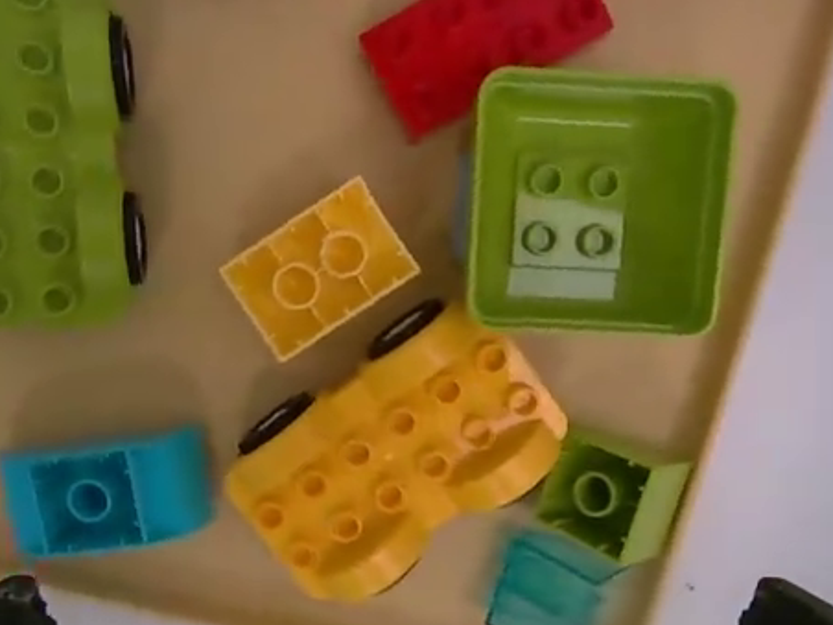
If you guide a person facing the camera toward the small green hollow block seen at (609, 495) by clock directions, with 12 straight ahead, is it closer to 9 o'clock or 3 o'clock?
9 o'clock.
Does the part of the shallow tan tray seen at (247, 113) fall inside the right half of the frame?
No.
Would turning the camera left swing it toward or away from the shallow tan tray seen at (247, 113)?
Toward.
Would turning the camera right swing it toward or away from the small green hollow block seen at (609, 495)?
Toward.
